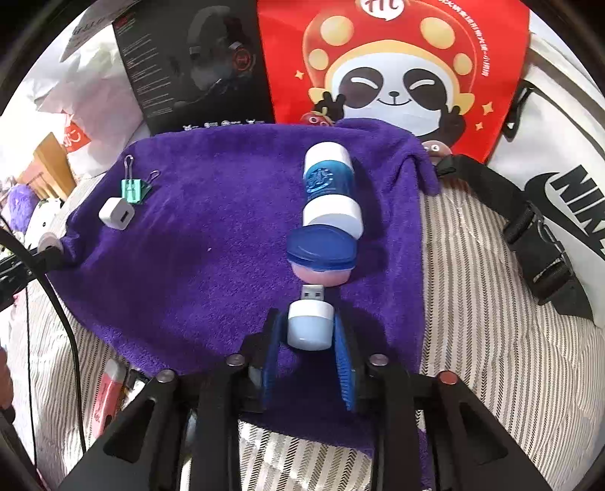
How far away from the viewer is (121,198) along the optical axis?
169mm

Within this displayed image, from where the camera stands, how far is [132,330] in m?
0.13

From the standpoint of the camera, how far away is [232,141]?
19.9 cm

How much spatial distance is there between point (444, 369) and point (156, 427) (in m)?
0.14

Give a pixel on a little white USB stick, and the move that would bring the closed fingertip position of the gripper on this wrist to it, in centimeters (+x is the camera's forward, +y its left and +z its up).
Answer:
(311, 325), offset (-2.2, -0.1, 0.4)

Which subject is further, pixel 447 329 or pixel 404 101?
pixel 404 101

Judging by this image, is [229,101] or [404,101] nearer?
[404,101]

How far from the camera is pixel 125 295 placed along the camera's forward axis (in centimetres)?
14.4

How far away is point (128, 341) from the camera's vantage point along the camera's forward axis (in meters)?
0.09

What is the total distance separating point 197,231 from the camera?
0.555 ft

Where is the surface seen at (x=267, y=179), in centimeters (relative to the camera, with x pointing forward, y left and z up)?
(19.2, 3.4, 6.7)

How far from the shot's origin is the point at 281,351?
0.12m

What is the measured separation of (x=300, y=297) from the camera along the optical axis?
136mm

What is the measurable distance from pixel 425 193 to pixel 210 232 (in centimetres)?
18.2

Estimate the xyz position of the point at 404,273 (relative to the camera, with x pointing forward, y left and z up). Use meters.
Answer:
(0.111, -0.049, -0.009)

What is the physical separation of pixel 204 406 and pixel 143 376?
0.11m

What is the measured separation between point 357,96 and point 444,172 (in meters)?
0.10

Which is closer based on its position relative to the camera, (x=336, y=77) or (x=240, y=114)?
(x=336, y=77)
